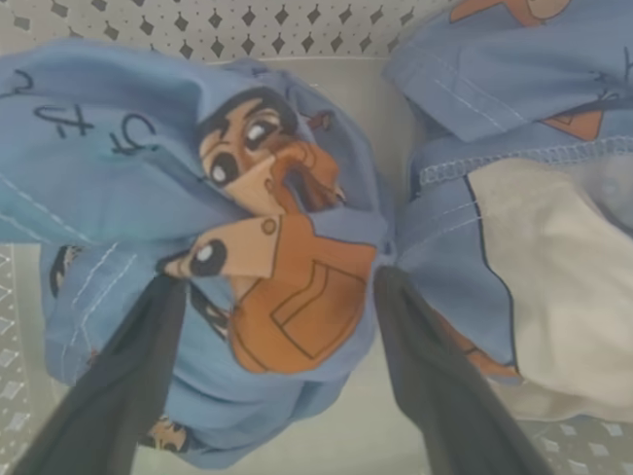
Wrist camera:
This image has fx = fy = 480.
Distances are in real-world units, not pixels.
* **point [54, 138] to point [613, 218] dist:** 145 mm
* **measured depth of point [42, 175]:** 91 mm
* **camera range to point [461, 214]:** 170 mm
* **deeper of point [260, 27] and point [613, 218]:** point [260, 27]
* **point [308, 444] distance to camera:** 207 mm
